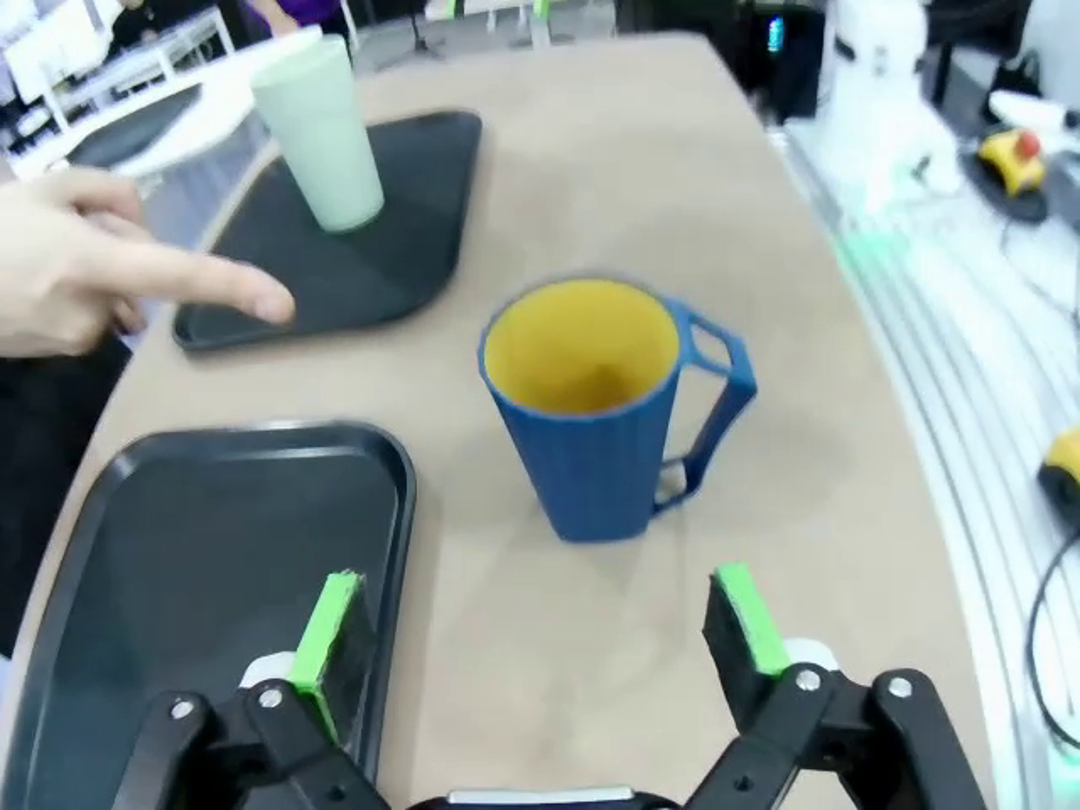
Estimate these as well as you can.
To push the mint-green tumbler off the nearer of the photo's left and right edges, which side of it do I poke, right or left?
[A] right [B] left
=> A
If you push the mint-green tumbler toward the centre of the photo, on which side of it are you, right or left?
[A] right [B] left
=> B
